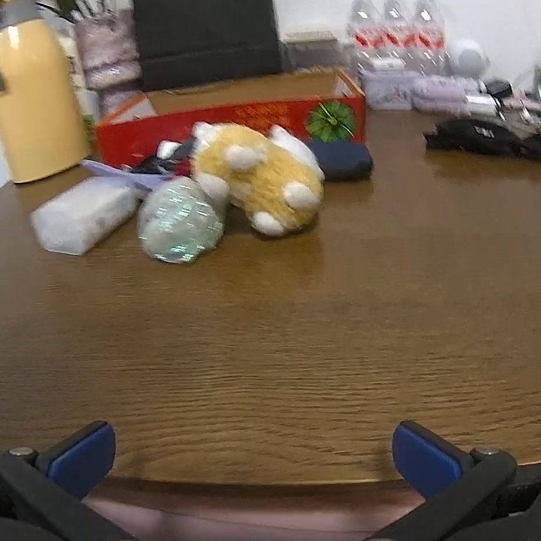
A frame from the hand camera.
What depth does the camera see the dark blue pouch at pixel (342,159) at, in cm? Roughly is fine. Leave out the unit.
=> 39
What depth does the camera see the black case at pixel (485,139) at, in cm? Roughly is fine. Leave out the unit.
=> 43
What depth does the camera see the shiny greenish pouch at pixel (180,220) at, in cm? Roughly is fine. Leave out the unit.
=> 29
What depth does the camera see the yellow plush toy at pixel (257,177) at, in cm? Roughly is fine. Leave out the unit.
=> 29
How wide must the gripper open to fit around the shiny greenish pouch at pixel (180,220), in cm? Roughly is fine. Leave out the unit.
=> 6
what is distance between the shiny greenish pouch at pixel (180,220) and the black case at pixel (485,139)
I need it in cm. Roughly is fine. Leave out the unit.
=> 37
